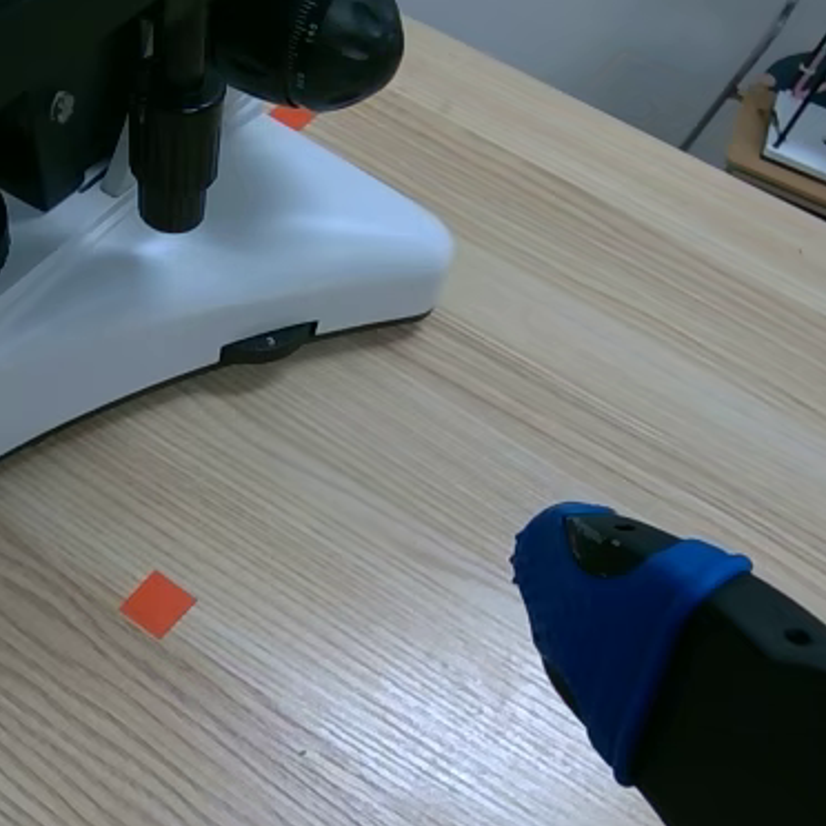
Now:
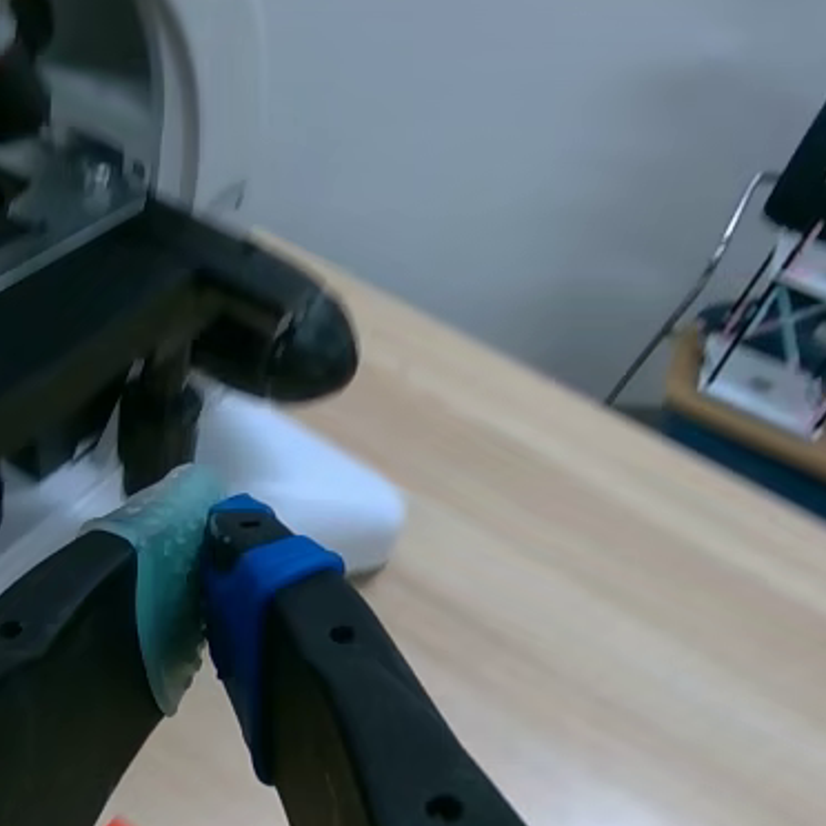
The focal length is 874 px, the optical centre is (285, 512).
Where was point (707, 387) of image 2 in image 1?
[774, 150]
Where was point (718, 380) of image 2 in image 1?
[786, 142]
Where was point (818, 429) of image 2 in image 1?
out of view
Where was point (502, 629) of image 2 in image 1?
[557, 379]
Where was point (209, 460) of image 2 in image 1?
[233, 192]
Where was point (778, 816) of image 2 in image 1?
out of view
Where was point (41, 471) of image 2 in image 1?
[47, 201]
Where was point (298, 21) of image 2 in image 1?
out of view
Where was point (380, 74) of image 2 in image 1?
out of view
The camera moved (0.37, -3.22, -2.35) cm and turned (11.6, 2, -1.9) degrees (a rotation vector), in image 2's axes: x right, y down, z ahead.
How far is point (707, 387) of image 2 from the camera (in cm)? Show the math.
In image 1: (774, 150)
Lens distortion: too large to triangulate
Depth: about 107.8 cm
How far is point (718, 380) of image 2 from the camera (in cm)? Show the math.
In image 1: (786, 142)
Lens distortion: too large to triangulate
Depth: about 109.1 cm
